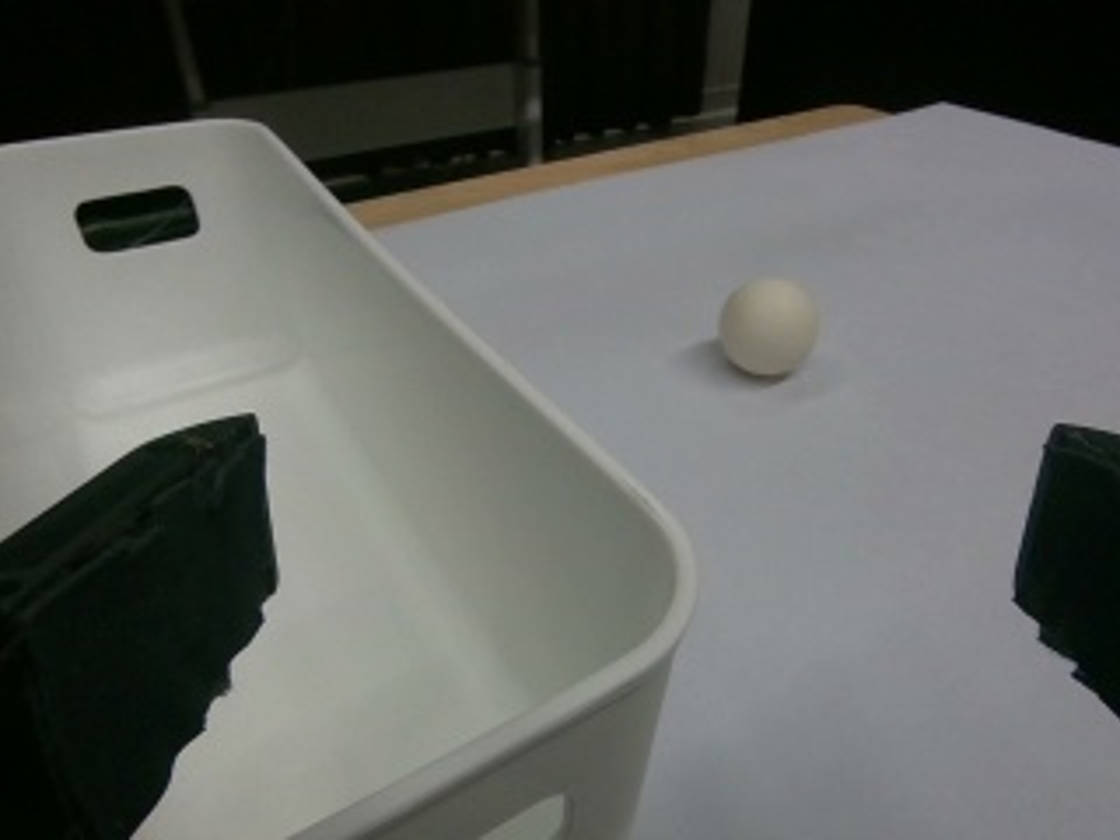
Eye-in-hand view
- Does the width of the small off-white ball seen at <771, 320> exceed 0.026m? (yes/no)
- yes
